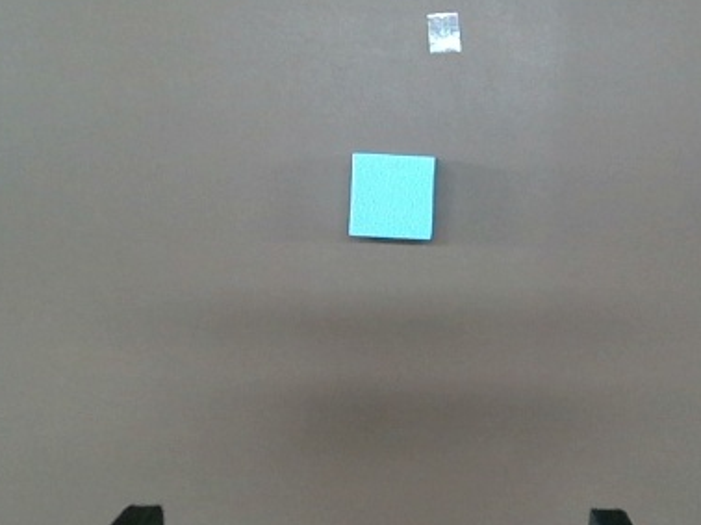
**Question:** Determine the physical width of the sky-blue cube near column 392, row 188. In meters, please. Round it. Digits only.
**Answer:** 0.06

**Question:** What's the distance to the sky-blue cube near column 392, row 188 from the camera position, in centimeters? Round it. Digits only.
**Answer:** 52

